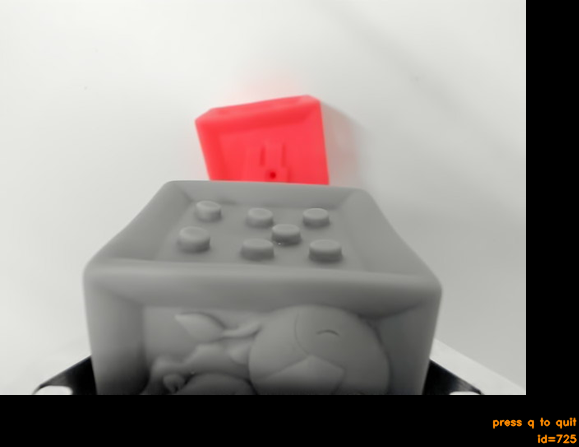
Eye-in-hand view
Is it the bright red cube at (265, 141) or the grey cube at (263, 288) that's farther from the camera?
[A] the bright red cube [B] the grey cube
A
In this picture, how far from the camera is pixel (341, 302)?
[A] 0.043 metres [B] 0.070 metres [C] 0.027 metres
B
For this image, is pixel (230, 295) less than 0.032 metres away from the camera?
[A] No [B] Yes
A
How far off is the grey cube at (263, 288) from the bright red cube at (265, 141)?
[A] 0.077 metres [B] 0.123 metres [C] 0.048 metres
B
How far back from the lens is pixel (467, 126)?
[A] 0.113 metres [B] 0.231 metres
B
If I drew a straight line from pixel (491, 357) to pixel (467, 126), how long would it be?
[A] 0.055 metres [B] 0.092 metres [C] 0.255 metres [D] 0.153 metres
D
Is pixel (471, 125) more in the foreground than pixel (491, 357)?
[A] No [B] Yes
B
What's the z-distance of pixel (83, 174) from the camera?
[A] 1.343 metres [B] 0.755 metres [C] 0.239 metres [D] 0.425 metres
C
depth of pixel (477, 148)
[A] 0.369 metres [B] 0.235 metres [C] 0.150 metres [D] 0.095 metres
B
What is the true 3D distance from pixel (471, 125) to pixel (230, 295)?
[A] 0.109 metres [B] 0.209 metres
B
